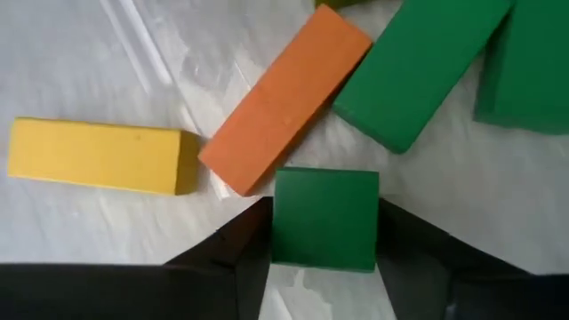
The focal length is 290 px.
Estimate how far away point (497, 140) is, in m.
0.10
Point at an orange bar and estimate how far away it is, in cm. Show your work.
Position in the image: (253, 140)
Opposite edges: (223, 179), (348, 23)
Apparent span = sqrt((348 - 223)^2 + (179 - 23)^2) = 200 px
True span ≈ 7.0 cm
Depth = focal length * true span / apparent span = 290 * 7.0 / 200 = 10.2 cm
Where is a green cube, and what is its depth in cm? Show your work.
Position in the image: (324, 219)
Opposite edges: (274, 216), (376, 222)
Apparent span = sqrt((376 - 274)^2 + (222 - 216)^2) = 102 px
True span ≈ 3.0 cm
Depth = focal length * true span / apparent span = 290 * 3.0 / 102 = 8.5 cm
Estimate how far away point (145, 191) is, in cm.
10.8
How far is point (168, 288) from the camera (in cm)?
3.7
